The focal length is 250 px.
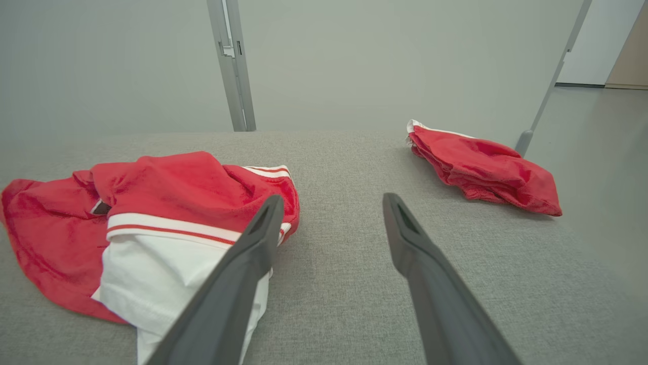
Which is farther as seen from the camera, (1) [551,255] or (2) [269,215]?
(1) [551,255]

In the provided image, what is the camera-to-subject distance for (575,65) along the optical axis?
8.910ft

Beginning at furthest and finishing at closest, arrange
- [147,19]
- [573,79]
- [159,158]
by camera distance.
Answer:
[573,79], [147,19], [159,158]

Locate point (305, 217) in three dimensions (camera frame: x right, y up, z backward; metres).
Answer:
(-0.021, -0.040, -0.272)

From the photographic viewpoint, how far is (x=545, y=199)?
278 mm

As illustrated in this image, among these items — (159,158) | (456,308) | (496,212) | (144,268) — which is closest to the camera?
(456,308)

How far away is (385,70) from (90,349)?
0.81 metres

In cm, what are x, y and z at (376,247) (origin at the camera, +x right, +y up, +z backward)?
(5.1, -6.4, -24.4)

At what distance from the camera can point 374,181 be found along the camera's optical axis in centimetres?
33.4

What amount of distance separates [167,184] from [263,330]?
13.9 centimetres

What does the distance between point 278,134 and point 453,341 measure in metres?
0.47

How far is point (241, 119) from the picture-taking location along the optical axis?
801 mm

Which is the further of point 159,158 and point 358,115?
point 358,115

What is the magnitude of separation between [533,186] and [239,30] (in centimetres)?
74.0

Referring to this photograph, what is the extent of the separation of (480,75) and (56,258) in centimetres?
98.4

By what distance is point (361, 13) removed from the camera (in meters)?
0.66

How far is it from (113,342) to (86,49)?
0.86 meters

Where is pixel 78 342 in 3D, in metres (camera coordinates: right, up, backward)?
(-0.181, -0.119, -0.172)

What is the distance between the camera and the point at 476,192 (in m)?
0.30

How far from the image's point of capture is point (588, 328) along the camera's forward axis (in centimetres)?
18.5

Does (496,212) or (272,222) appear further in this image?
(496,212)

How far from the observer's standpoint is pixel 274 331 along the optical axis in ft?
0.60

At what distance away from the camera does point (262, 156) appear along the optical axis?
1.266 ft
